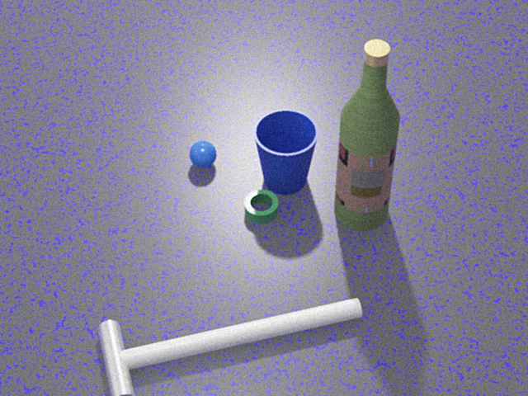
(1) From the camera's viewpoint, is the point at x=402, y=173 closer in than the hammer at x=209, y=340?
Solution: no
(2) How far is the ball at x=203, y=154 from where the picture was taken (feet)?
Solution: 5.1 feet or so.
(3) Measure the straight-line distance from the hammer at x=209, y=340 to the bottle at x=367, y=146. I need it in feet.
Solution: Roughly 1.0 feet in a straight line.
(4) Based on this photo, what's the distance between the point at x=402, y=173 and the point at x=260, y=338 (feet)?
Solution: Just about 1.2 feet.
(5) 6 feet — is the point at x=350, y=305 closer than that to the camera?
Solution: yes
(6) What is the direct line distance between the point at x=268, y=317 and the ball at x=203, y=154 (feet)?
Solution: About 0.9 feet.
